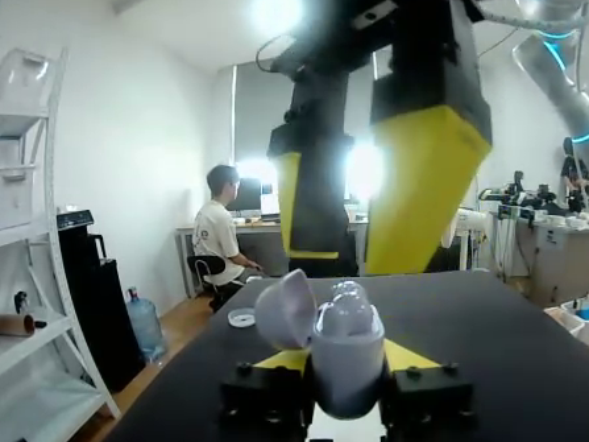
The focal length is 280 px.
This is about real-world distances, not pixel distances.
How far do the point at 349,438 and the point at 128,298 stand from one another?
2115mm

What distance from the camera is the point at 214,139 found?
3.022 m

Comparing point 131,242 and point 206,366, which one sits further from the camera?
point 131,242

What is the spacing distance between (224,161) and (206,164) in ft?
0.698

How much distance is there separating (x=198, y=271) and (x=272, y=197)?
1.276m

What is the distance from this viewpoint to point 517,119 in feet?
7.211

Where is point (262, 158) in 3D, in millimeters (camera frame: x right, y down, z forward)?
(-349, -657, 2910)

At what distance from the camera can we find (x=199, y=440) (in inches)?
8.59

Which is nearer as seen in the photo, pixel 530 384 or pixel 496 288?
pixel 530 384

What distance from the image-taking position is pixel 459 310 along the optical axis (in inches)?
17.80

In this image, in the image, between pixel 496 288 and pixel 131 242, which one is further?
pixel 131 242

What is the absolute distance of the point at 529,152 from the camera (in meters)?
2.207

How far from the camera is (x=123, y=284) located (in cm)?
177.7

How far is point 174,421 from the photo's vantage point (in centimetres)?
24.4

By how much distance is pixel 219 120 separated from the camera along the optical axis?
2979mm

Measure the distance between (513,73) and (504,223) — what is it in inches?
73.32

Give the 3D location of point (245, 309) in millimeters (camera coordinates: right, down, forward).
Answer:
(-107, 182, 557)
